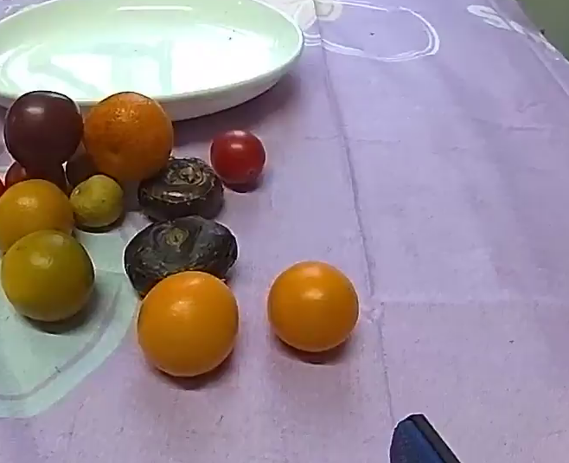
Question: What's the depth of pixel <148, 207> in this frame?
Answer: 251 mm

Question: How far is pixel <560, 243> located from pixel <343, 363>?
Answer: 157 mm

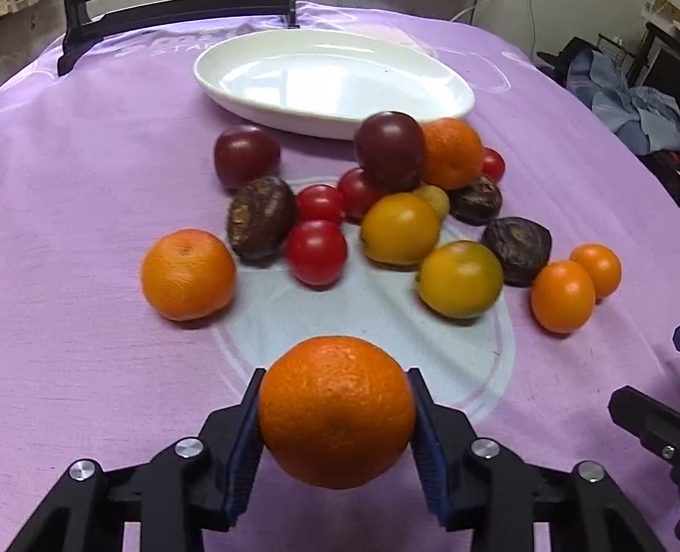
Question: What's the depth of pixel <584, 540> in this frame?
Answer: 43 mm

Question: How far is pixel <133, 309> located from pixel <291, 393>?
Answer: 111 mm

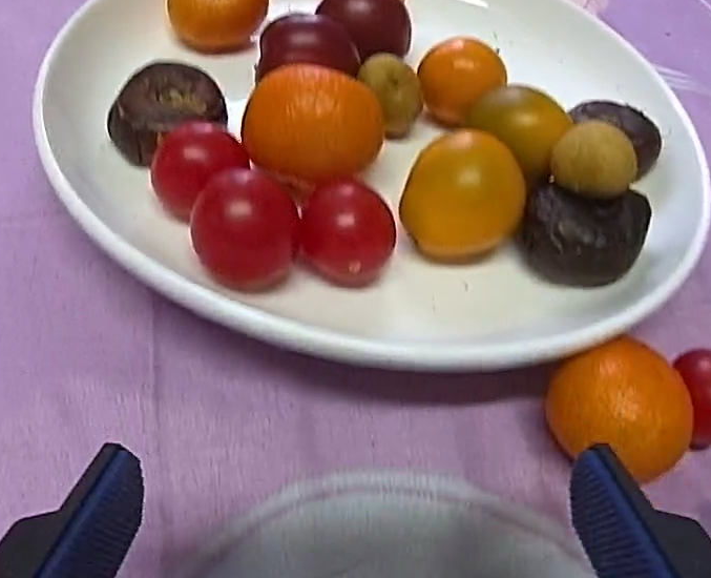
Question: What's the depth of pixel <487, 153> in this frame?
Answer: 188 mm

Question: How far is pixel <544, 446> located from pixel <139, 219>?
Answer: 141 mm

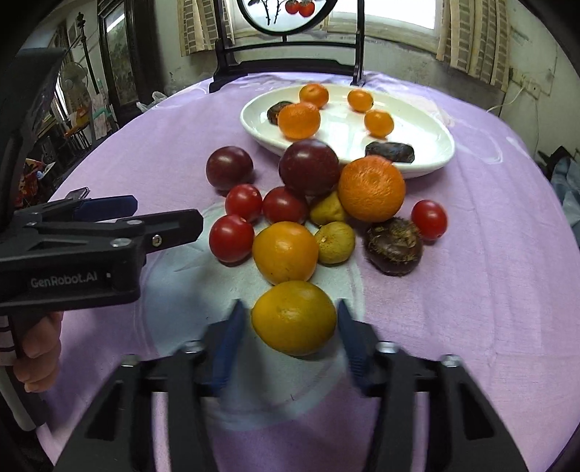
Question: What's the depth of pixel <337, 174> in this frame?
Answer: 137 mm

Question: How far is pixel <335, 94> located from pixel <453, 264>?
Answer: 303 mm

